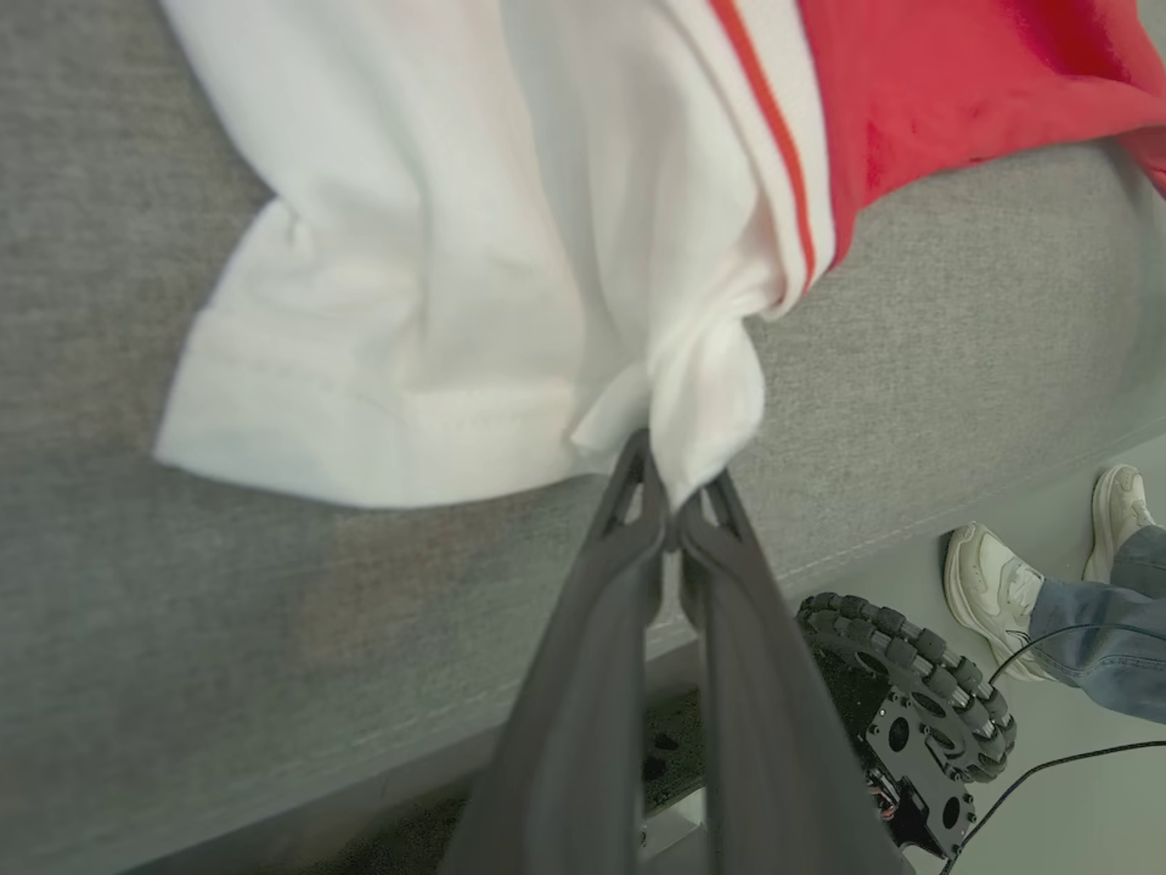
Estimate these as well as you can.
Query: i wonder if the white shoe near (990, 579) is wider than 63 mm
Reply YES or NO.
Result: YES.
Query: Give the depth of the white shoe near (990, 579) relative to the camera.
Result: Approximately 69.0 cm.
